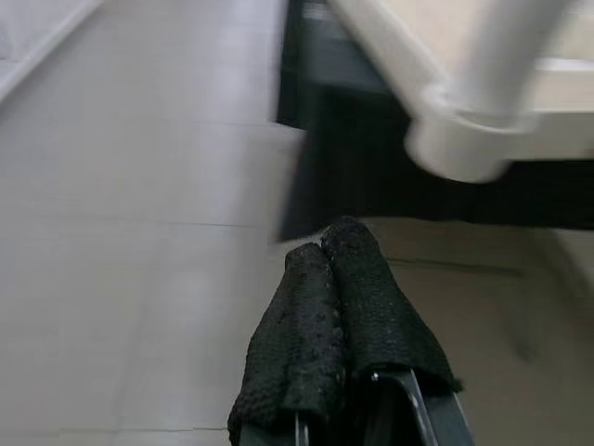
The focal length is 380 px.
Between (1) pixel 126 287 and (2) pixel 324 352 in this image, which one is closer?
(2) pixel 324 352

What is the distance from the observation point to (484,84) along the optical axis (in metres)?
0.20

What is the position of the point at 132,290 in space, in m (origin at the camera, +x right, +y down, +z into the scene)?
(-0.386, 0.158, 0.864)

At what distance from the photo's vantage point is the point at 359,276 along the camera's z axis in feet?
0.24

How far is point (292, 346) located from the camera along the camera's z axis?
0.197 feet

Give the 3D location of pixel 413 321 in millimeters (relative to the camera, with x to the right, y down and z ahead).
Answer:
(19, 17, 63)

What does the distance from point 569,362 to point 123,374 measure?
1008mm

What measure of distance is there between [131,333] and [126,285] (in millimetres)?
113

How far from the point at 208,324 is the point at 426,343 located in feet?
2.79

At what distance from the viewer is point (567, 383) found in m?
0.85

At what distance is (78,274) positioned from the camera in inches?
33.94

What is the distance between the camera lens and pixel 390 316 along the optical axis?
0.06m

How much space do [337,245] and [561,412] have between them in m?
1.00

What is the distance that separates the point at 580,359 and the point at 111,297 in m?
1.11

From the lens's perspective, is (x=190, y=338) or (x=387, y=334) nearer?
(x=387, y=334)

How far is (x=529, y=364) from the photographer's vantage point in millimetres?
858

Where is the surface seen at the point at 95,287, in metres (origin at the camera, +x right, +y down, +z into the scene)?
(-0.467, 0.149, 0.853)

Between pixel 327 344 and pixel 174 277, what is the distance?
0.90 metres

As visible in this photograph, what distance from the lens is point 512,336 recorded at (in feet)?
2.94

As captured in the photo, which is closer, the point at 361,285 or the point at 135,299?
the point at 361,285

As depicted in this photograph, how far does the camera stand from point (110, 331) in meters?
0.81
